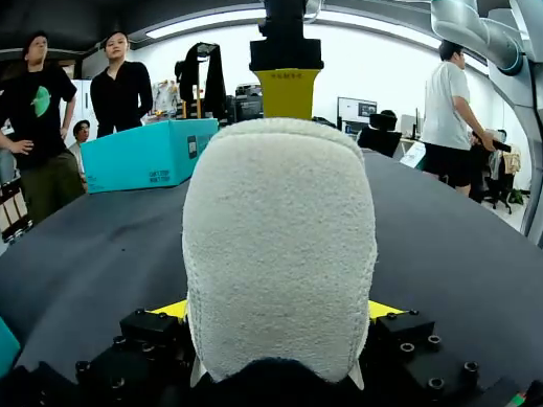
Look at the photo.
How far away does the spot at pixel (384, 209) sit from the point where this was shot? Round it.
About 0.30 m from the camera.

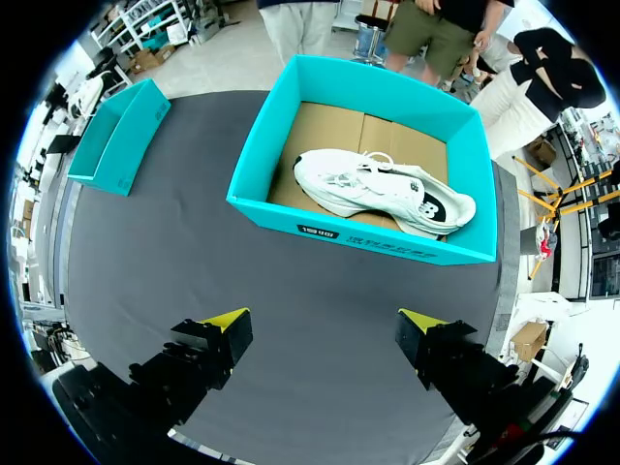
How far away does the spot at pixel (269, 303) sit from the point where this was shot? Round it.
About 0.33 m from the camera.

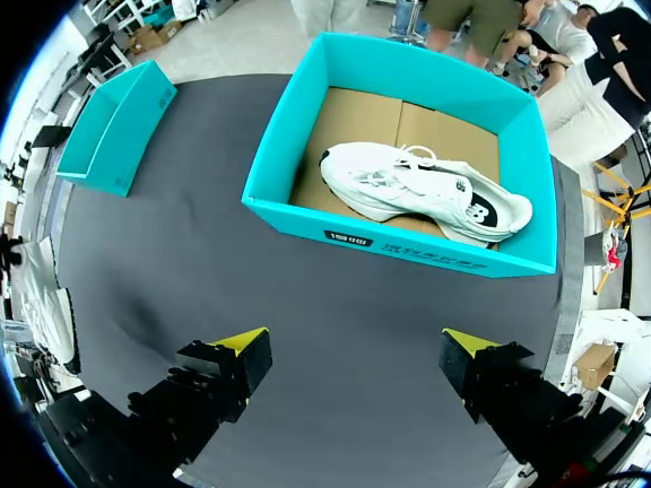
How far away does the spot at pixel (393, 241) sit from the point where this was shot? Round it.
About 0.23 m from the camera.

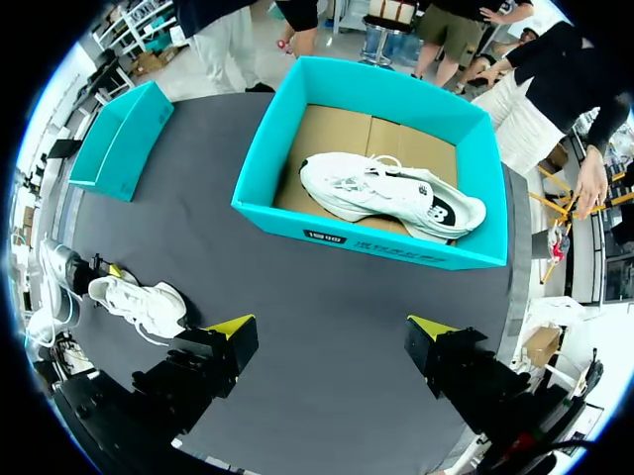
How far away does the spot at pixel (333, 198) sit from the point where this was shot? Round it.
About 0.31 m from the camera.

